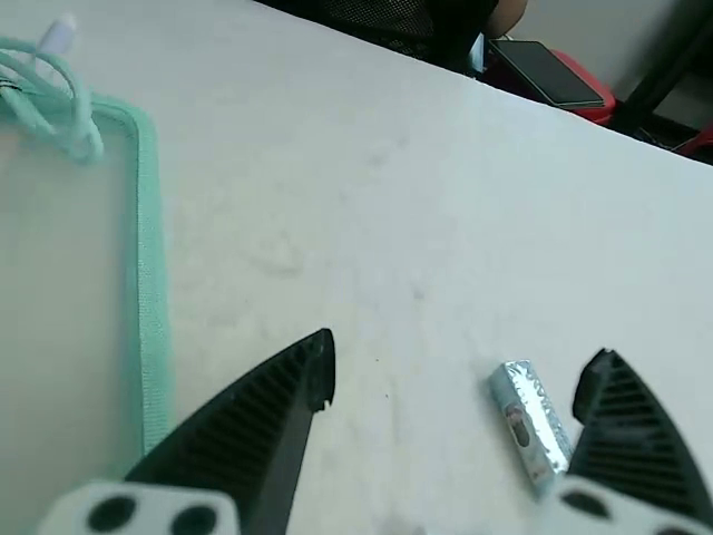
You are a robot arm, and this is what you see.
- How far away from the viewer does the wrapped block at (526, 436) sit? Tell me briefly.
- Depth: 21.5 cm.
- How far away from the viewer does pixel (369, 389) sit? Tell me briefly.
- Depth: 21.9 cm.
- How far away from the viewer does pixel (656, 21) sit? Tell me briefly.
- Depth: 164.1 cm.
